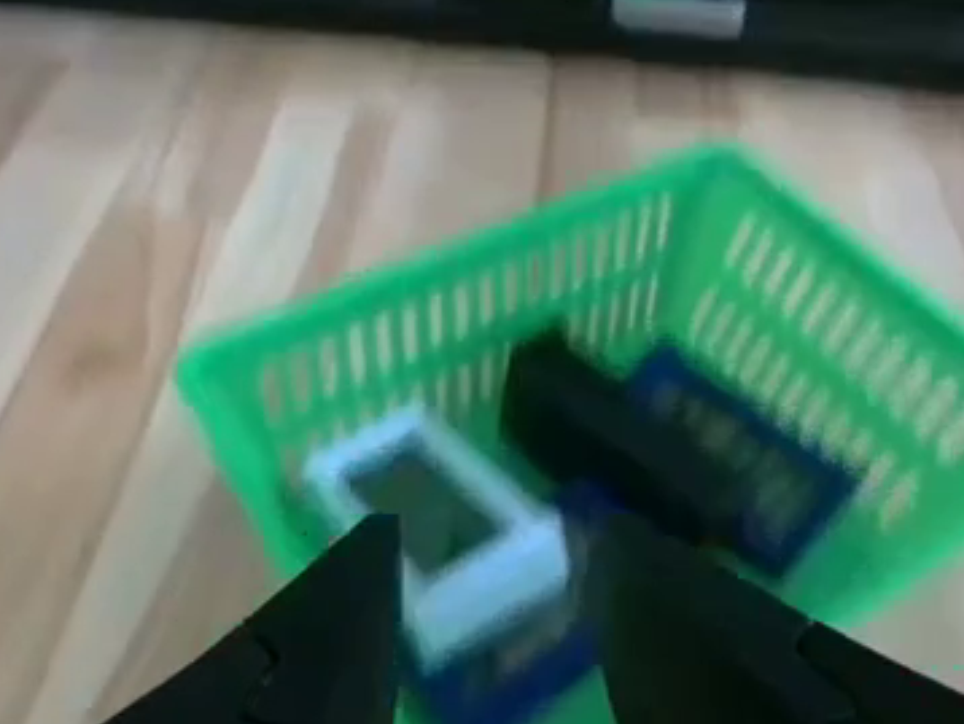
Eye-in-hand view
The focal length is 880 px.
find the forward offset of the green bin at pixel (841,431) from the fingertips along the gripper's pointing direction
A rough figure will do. 11 centimetres
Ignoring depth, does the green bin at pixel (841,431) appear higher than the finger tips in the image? yes
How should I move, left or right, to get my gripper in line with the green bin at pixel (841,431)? right
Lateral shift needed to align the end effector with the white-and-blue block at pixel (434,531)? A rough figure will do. 1 centimetre left
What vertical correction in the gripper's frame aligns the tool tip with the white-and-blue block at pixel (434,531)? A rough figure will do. 3 centimetres down
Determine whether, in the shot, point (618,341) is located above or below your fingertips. above
